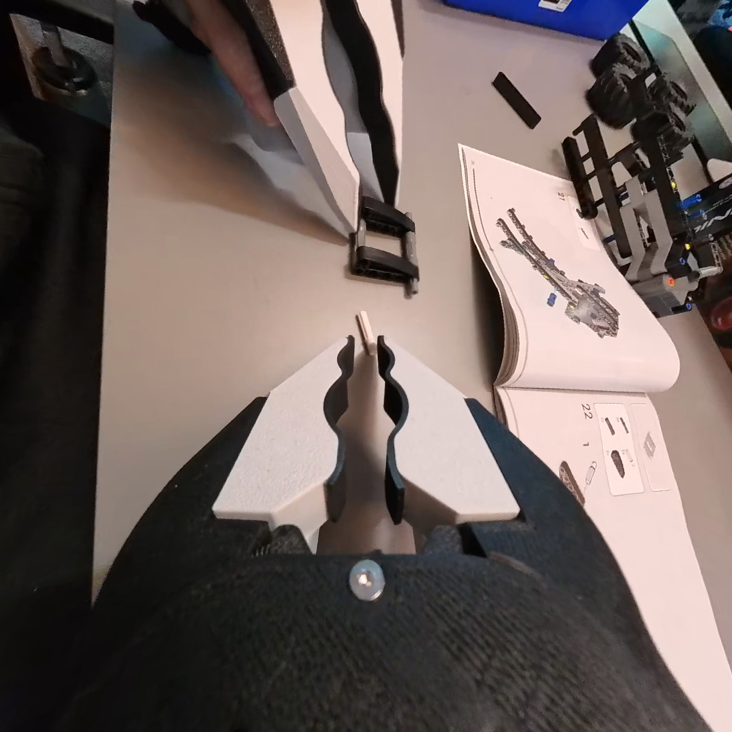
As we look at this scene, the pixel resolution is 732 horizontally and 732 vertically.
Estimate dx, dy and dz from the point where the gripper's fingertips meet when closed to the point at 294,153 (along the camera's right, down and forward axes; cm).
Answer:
(-4.2, -11.1, 2.8)

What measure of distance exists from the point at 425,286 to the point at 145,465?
6.35 inches

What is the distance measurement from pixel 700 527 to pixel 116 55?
437 millimetres

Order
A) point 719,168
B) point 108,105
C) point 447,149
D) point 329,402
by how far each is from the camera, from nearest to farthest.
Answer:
point 329,402 < point 447,149 < point 719,168 < point 108,105

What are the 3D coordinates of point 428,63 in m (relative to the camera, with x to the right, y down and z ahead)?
(0.051, -0.246, 0.250)

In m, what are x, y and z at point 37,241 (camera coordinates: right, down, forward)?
(-0.157, -0.059, 0.147)

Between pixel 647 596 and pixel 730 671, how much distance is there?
6.5cm

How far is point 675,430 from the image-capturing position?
21.6cm

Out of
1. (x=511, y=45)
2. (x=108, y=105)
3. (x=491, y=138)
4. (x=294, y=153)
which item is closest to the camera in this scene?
(x=294, y=153)

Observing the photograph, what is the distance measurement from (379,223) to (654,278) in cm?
20.1

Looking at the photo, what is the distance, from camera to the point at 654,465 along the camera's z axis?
0.20 m

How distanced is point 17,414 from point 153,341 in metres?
0.07

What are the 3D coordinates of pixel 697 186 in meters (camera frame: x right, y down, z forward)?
(0.373, -0.202, 0.345)

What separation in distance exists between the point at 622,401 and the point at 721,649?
14.3 cm

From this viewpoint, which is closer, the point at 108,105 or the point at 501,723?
the point at 501,723

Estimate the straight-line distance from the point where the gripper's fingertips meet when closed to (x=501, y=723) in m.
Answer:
0.13

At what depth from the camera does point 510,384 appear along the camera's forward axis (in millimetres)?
173

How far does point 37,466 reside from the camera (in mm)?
138

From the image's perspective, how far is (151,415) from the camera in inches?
4.79

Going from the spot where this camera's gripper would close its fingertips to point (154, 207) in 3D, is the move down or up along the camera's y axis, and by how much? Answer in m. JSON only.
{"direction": "up", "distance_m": 0.061}

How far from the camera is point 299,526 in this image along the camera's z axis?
6.9cm

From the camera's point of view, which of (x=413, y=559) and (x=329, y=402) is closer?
(x=413, y=559)

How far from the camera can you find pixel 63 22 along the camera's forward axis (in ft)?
0.69

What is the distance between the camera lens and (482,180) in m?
0.23

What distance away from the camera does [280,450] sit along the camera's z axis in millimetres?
77

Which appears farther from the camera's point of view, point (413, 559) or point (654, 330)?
point (654, 330)

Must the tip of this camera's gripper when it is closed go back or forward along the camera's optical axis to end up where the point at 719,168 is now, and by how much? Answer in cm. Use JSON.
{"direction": "forward", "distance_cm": 21.8}
